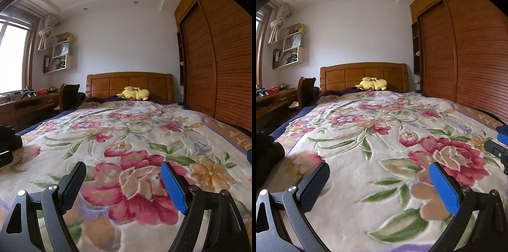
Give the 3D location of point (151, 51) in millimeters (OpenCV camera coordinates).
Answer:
(432, -1262, 1721)

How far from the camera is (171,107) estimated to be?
1372mm

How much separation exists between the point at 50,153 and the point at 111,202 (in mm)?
315

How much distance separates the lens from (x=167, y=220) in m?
0.151

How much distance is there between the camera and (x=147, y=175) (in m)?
0.290

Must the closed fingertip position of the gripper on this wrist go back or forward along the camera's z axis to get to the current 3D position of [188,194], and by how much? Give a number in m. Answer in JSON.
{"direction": "back", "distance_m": 0.063}

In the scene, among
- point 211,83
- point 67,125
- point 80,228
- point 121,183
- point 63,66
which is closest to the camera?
point 80,228

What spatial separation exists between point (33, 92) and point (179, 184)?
1956 millimetres

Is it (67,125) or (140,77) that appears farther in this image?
(140,77)

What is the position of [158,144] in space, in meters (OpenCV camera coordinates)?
(0.131, 0.074, 0.461)

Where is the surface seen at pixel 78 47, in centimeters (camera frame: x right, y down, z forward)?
(-87.4, -147.9, 175.6)

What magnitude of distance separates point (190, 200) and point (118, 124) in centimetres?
69.1

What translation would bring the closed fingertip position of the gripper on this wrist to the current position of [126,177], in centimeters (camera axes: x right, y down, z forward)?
(0.3, 8.8, 16.0)

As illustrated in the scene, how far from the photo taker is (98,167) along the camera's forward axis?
1.077 ft

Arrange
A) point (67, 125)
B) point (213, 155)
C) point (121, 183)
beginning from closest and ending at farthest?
point (121, 183) < point (213, 155) < point (67, 125)

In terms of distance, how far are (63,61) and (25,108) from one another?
44.26 inches

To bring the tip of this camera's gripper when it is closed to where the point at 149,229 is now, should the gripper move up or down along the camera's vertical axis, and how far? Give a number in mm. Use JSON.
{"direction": "down", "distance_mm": 123}

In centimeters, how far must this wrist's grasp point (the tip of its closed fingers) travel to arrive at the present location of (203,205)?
9.2

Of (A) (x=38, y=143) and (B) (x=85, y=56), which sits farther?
(B) (x=85, y=56)

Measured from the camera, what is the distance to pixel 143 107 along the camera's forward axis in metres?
1.418

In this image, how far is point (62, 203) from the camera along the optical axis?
57 mm

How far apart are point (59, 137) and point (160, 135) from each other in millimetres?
499

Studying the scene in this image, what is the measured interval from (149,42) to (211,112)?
5.117 feet

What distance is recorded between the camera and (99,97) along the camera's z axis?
6.128 ft

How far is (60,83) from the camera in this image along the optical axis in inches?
77.45

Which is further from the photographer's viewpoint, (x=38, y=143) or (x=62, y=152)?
(x=38, y=143)

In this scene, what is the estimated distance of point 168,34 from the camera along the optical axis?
157.8 centimetres
